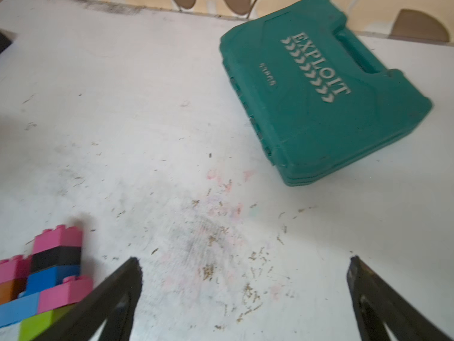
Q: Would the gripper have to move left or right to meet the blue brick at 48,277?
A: left
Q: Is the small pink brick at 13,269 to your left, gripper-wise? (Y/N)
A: Y
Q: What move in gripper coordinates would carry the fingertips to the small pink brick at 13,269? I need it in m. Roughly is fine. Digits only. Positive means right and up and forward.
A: [-0.27, -0.12, 0.09]
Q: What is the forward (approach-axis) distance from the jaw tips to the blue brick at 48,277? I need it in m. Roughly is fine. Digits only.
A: 0.08
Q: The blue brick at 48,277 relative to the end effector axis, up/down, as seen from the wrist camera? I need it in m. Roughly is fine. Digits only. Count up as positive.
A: -0.12
